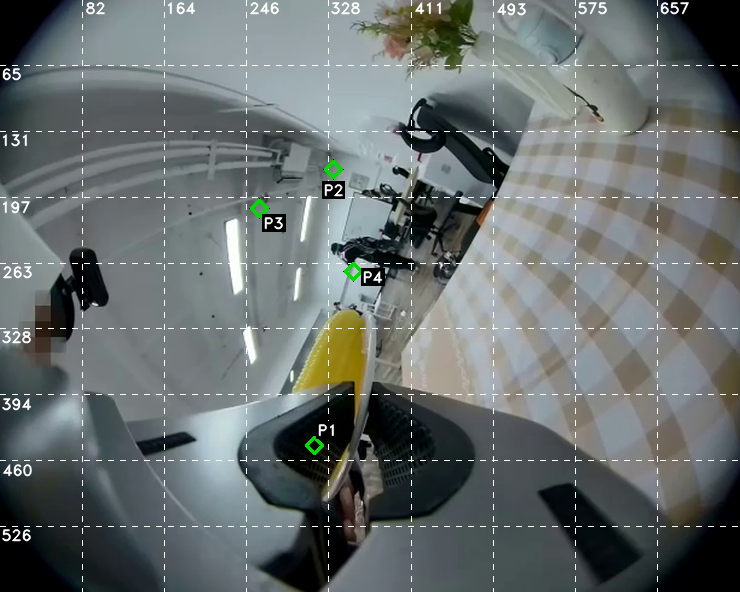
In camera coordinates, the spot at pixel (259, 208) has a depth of 6.5 ft.
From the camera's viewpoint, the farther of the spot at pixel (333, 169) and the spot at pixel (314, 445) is the spot at pixel (333, 169).
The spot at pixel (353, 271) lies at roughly 11.2 ft from the camera.
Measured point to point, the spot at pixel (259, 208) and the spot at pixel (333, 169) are 4.7 ft apart.
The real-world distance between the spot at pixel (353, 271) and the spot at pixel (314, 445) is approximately 11.2 ft.
